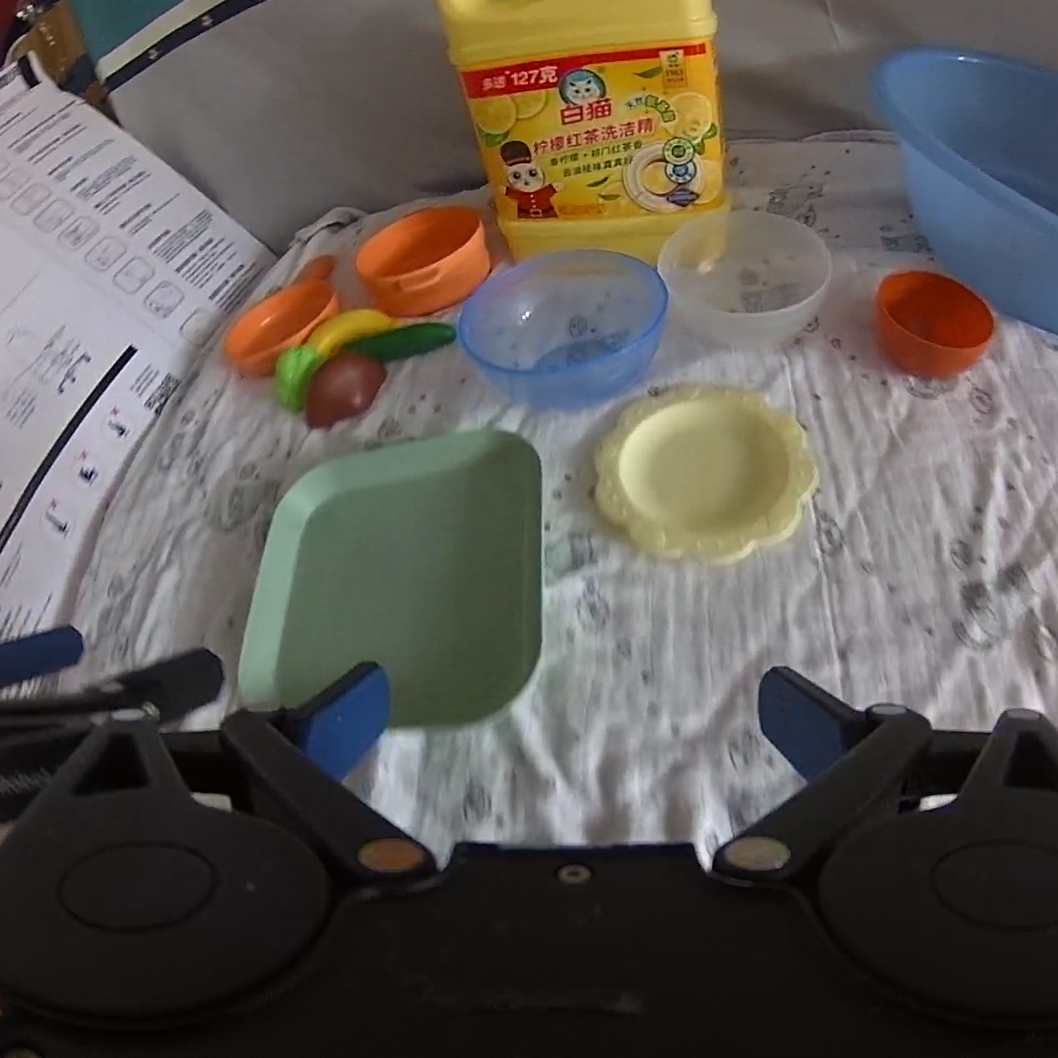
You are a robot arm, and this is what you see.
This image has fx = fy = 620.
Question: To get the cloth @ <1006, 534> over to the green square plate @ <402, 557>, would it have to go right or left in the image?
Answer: Left

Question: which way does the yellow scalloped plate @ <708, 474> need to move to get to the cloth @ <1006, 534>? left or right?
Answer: Right

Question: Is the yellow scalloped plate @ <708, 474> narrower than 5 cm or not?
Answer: No

